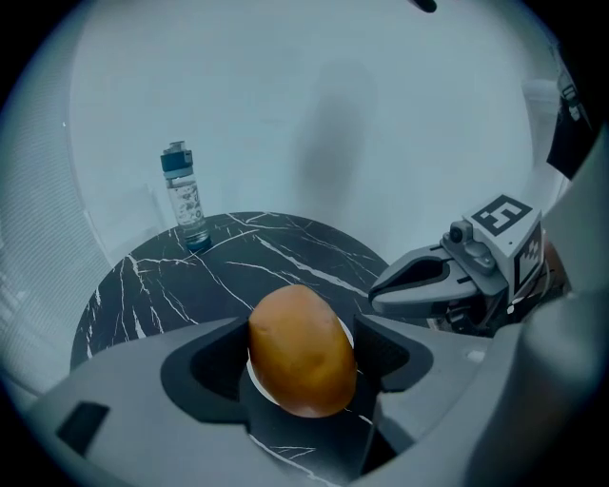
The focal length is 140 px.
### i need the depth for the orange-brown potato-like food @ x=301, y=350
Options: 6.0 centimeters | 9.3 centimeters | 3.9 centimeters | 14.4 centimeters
6.0 centimeters

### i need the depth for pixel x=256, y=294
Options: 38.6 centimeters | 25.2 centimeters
25.2 centimeters

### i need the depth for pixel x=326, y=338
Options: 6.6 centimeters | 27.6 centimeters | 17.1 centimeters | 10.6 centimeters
6.6 centimeters

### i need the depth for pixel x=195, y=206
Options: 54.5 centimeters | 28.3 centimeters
28.3 centimeters

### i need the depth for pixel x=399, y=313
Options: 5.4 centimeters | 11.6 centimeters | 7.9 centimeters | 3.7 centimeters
11.6 centimeters

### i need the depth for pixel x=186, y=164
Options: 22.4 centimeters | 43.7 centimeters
22.4 centimeters

